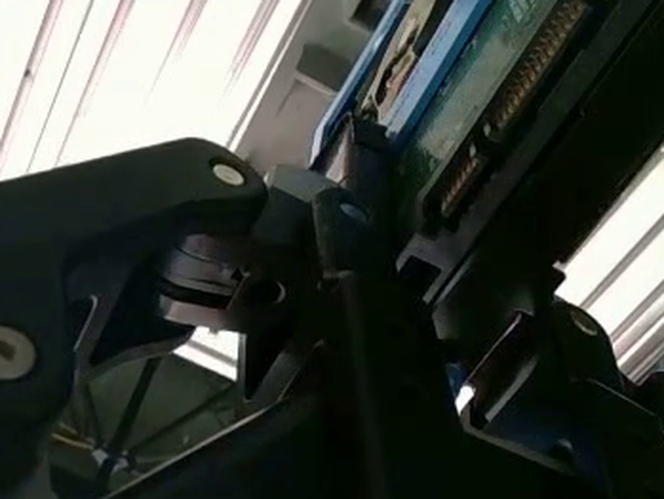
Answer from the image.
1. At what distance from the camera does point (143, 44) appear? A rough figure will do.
Approx. 508 mm.
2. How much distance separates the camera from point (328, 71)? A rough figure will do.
Approx. 477 mm.
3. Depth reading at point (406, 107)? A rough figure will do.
Approx. 160 mm.
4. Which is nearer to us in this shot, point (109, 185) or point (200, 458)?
Point (200, 458).
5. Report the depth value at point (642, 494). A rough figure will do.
Approx. 84 mm.
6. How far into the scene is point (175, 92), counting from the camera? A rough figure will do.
Approx. 525 mm.
